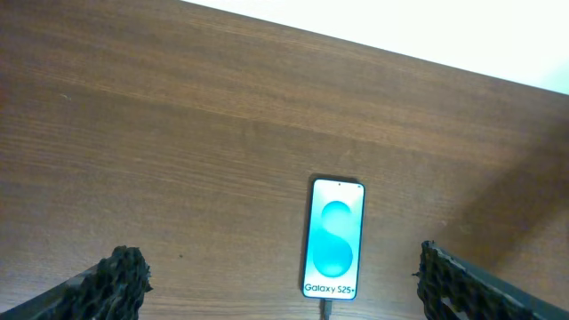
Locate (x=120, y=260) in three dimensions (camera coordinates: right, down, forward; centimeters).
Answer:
(-4.8, 2.9, 8.3)

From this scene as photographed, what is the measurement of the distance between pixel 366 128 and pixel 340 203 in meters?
0.12

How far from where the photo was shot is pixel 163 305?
1.171 feet

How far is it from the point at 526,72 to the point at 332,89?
0.32 meters

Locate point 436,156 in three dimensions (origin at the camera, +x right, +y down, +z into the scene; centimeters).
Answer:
(23.3, -0.6, 44.7)

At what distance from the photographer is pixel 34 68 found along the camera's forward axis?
362 mm

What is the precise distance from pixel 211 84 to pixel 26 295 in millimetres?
335

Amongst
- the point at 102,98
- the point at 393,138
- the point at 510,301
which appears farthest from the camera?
the point at 393,138

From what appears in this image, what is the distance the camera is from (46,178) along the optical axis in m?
0.35

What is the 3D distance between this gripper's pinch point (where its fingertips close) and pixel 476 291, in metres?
0.05

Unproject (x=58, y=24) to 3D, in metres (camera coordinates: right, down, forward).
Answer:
(-0.297, -0.178, 0.372)

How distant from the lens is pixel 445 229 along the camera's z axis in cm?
43.6

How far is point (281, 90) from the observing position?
41.5 centimetres

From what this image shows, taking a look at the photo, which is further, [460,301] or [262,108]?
[262,108]

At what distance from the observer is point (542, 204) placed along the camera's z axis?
471mm

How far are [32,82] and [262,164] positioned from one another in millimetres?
308

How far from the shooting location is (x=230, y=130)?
396 mm

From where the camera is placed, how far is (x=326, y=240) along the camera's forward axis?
15.49 inches

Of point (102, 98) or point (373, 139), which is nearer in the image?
point (102, 98)

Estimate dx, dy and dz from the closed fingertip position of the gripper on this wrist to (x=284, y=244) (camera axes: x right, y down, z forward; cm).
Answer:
(0.0, 8.0, 29.6)

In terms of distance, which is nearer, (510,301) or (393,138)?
(510,301)

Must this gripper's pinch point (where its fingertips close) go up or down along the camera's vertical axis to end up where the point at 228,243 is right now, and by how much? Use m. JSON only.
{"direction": "down", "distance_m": 0.075}

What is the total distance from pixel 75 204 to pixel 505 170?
630 mm

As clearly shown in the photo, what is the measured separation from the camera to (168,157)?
378 mm

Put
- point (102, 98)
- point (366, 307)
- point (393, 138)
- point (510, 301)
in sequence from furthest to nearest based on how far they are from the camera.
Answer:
point (393, 138)
point (366, 307)
point (102, 98)
point (510, 301)

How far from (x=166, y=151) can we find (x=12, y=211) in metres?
0.19

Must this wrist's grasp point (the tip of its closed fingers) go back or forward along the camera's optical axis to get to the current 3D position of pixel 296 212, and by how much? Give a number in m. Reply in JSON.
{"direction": "forward", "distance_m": 0.304}
